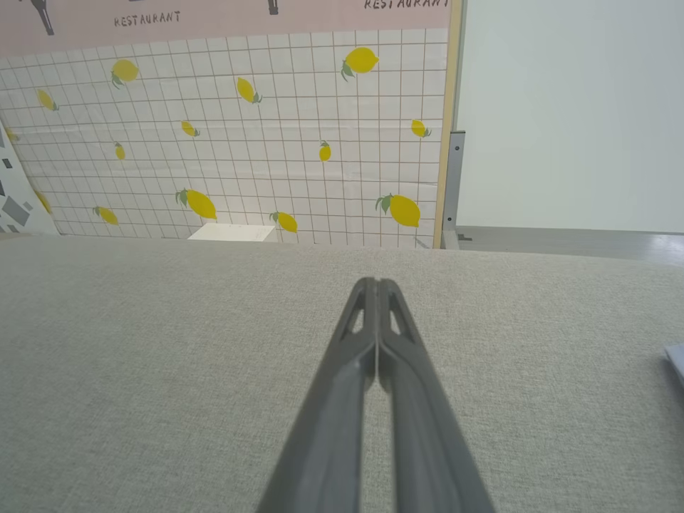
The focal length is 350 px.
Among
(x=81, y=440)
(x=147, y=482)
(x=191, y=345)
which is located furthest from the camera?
(x=191, y=345)

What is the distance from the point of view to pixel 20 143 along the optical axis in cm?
107.7

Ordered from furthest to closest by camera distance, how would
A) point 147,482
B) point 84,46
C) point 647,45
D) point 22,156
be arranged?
point 22,156, point 84,46, point 647,45, point 147,482

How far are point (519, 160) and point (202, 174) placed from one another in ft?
2.941

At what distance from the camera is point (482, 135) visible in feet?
3.122

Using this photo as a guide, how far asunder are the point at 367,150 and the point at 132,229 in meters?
0.783

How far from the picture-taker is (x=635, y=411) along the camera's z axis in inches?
8.83

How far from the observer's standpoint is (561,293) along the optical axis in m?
0.346

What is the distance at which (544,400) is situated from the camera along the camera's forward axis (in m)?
0.237

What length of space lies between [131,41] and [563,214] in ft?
4.096

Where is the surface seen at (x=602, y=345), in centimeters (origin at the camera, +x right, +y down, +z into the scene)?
(21.8, 7.4, 27.8)

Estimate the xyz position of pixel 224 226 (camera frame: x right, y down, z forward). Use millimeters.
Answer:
(-348, -90, 1069)

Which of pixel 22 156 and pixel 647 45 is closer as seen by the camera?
pixel 647 45

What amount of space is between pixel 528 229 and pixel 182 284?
1.022 meters

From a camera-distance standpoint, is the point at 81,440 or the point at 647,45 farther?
the point at 647,45

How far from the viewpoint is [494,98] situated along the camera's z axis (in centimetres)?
90.0

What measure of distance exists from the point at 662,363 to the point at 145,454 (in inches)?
15.06

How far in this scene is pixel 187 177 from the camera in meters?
1.019

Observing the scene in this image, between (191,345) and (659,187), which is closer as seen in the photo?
(191,345)

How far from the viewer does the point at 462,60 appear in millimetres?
869

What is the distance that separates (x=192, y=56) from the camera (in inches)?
33.18

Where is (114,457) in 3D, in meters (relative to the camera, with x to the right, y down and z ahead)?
(-0.145, 0.128, 0.228)

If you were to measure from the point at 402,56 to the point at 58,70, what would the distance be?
2.920ft
